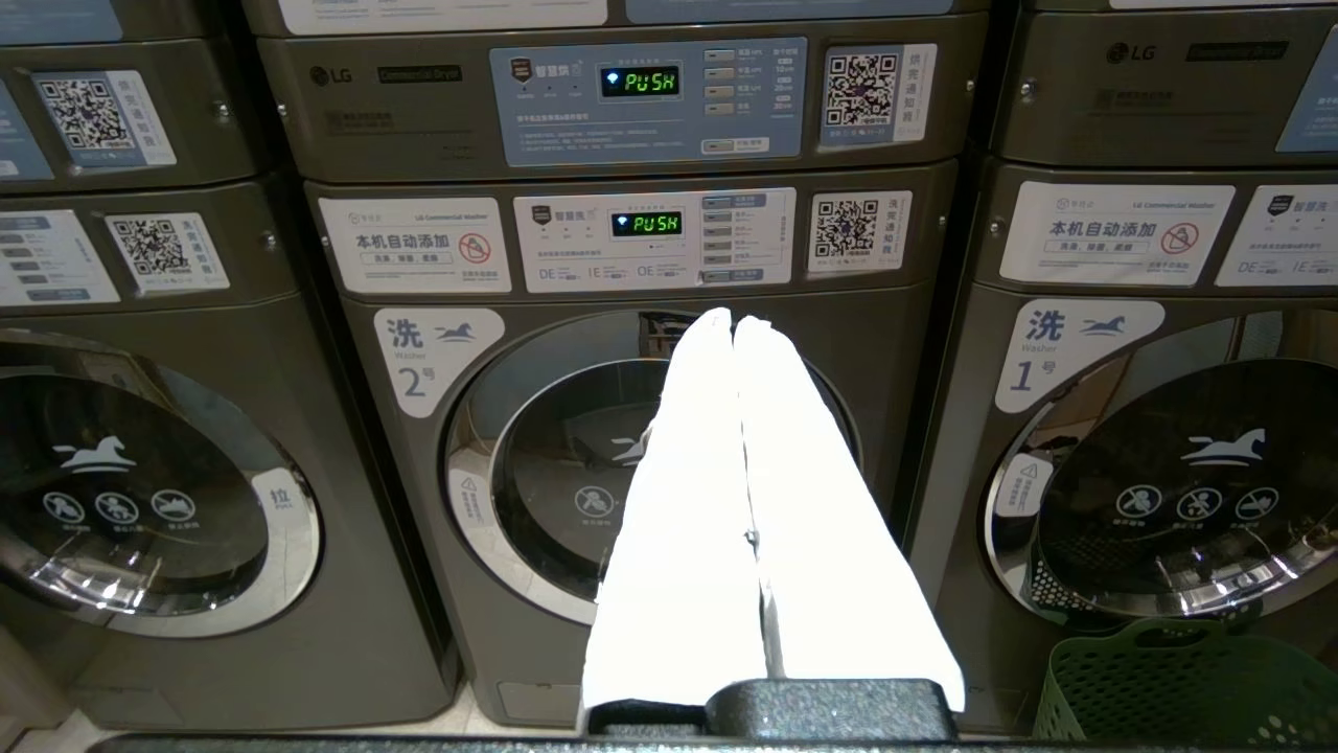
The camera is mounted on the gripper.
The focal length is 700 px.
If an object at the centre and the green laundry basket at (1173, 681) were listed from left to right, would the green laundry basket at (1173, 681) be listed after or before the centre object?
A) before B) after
B
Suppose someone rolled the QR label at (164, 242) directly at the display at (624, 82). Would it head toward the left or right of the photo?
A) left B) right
B
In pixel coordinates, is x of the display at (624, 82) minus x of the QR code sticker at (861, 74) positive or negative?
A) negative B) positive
A
